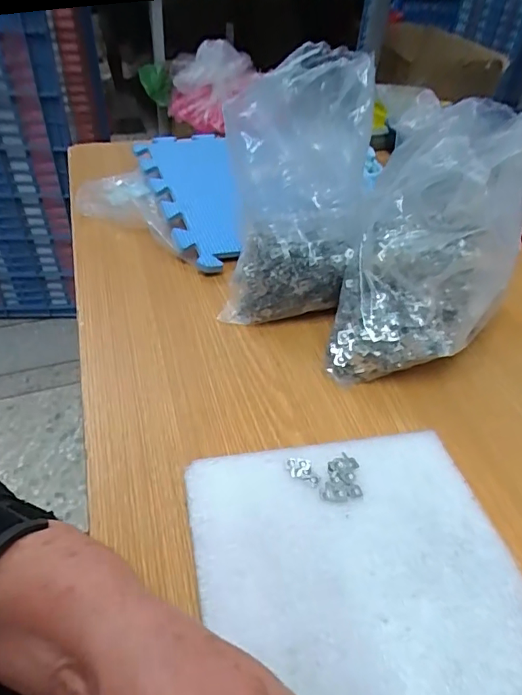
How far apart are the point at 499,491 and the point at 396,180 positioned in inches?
9.45

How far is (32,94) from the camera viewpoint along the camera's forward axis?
49.39 inches

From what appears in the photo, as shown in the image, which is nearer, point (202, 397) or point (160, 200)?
point (202, 397)

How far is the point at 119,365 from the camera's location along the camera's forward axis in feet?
1.39

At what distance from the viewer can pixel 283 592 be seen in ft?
0.92

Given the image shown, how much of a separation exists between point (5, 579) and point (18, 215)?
1.50 m

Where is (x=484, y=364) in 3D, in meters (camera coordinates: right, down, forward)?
(0.201, 0.016, 0.450)

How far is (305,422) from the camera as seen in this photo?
0.38m

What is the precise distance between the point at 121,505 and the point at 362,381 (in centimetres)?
21.2

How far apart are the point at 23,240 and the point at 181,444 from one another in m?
1.43

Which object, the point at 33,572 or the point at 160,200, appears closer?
the point at 33,572

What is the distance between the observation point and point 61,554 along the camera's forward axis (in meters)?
0.23

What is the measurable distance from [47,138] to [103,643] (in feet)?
4.87

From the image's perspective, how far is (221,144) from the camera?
73.0cm

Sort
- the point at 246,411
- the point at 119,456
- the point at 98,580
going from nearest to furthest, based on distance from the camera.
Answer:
the point at 98,580, the point at 119,456, the point at 246,411

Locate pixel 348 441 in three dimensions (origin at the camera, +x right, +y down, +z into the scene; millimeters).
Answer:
(64, 68, 362)

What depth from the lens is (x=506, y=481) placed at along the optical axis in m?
0.36

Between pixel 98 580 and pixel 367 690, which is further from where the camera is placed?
pixel 367 690

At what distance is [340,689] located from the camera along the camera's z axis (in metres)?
0.25

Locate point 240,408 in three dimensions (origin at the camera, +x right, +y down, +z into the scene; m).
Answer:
(-0.016, 0.048, 0.390)

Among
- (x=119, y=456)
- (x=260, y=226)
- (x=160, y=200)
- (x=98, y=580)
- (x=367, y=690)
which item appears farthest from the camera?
(x=160, y=200)

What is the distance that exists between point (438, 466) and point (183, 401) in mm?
196

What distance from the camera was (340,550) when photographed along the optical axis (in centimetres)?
30.1
